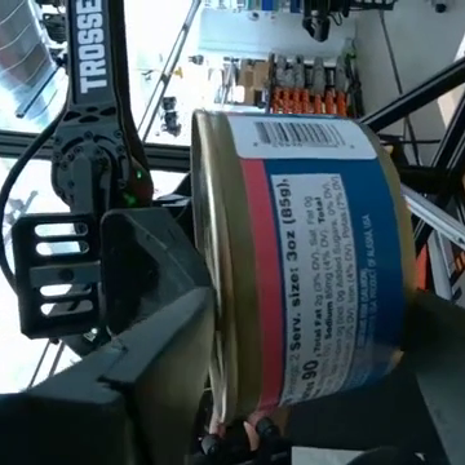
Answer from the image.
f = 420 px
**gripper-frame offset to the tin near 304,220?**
0.4 centimetres to the left, 2.6 centimetres up and 0.8 centimetres back to reach the tin near 304,220.

